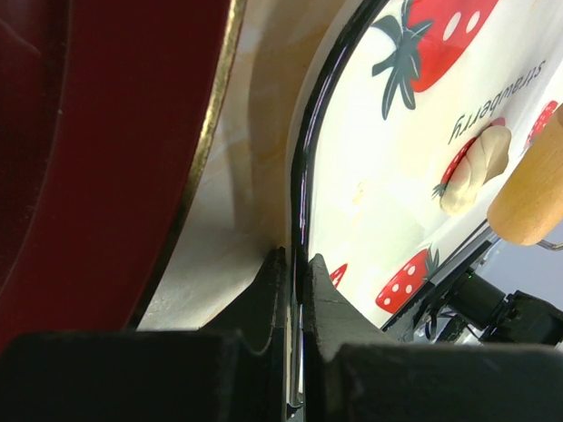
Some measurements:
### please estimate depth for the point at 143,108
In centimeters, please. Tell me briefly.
The depth is 6 cm.

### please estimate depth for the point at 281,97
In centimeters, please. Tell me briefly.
10 cm from the camera.

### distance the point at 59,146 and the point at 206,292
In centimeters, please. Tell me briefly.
Straight line: 8 cm.

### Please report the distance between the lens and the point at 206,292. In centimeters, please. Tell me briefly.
I'd say 13 cm.

